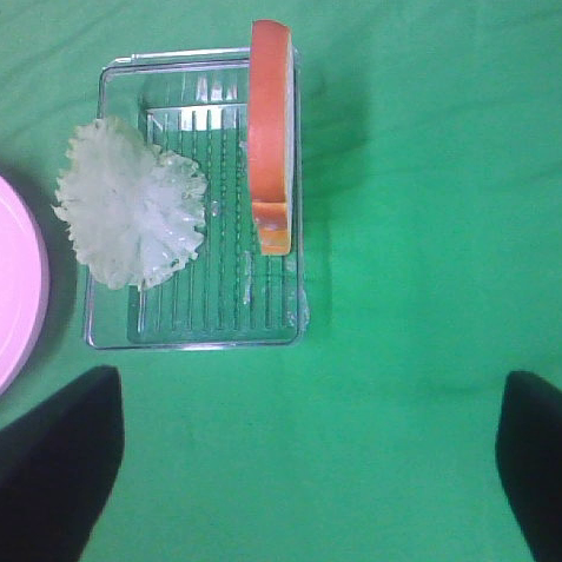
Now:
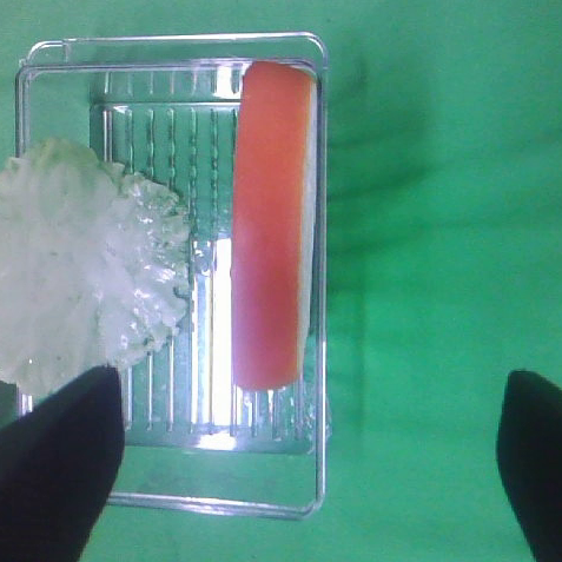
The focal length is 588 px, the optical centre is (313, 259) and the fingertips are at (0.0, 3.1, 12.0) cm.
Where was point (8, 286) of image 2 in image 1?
[88, 198]
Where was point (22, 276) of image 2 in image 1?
[96, 196]
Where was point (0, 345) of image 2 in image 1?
[80, 235]
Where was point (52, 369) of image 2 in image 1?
[109, 267]
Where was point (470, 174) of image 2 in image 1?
[398, 140]
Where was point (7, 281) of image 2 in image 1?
[88, 194]
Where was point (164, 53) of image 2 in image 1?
[194, 60]
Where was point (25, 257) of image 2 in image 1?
[99, 184]
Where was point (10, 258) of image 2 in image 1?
[91, 180]
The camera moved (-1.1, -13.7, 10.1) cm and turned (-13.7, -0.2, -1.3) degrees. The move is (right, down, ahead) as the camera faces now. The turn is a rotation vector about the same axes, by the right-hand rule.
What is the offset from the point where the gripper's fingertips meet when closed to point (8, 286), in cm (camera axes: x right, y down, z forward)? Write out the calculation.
In image 1: (88, 198)
Lens distortion: small
With the camera's turn undone = (88, 198) rotated by (13.7, 0.2, 1.3) degrees = (81, 44)
Shift in y = 44 − 286 = -242 px
Pixels from centre = 44 − 259 = -215 px
Depth = (focal length × move down − pixels from centre × move ahead) / shift = (588 × (-13.7) − (-215) × 10.1) / (-242) = (-8055.6 − (-2171.5)) / (-242) = -5884.1 / (-242) = 24.3 cm
Right of the camera = (x − centre x) × depth / focal length = (8 − 313) × 24.3 / 588 = -12.6 cm
Down from the camera = (y − centre y) × depth / focal length = (286 − 259) × 24.3 / 588 = 1.1 cm
Offset = (right, down, depth) − fingertips = (-12.6, 1.1, 24.3) − (0.0, 3.1, 12.0) = (-12.6, -2.0, 12.3) cm
If I closed now, would that point be between the fingertips? no
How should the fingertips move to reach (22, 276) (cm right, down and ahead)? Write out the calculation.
In image 1: (96, 196)
Lens distortion: small
With the camera's turn undone = (96, 196) rotated by (13.7, 0.2, 1.3) degrees = (89, 42)
Shift in y = 42 − 276 = -234 px
Pixels from centre = 42 − 259 = -217 px
Depth = (focal length × move down − pixels from centre × move ahead) / shift = (588 × (-13.7) − (-217) × 10.1) / (-234) = (-8055.6 − (-2191.7)) / (-234) = -5863.9 / (-234) = 25.1 cm
Right of the camera = (x − centre x) × depth / focal length = (22 − 313) × 25.1 / 588 = -12.4 cm
Down from the camera = (y − centre y) × depth / focal length = (276 − 259) × 25.1 / 588 = 0.7 cm
Offset = (right, down, depth) − fingertips = (-12.4, 0.7, 25.1) − (0.0, 3.1, 12.0) = (-12.4, -2.4, 13.1) cm
If I closed now, would that point be between the fingertips? no
